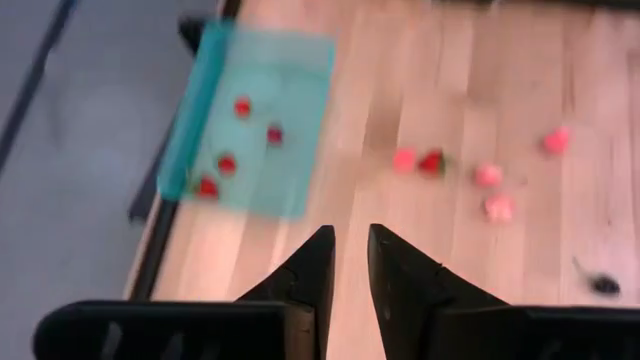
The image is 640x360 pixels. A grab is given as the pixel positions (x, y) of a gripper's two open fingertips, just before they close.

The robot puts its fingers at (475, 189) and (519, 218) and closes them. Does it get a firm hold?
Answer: Yes

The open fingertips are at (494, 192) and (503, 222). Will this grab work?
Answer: Yes

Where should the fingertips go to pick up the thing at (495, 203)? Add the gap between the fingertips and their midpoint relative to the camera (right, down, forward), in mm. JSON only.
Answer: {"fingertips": [[485, 191], [502, 225]], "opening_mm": 51, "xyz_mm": [232, 33, 436]}

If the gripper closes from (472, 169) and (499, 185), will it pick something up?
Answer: Yes

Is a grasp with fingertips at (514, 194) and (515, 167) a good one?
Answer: No

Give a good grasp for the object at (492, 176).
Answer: [[472, 166], [502, 183]]

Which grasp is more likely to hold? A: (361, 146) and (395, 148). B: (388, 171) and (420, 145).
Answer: B

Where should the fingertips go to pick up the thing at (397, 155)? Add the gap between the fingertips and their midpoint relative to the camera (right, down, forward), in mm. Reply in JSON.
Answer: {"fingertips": [[385, 158], [419, 159]], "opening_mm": 48, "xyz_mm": [114, -36, 460]}

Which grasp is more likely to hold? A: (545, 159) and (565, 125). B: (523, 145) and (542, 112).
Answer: A

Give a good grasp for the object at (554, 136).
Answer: [[534, 141], [576, 142]]

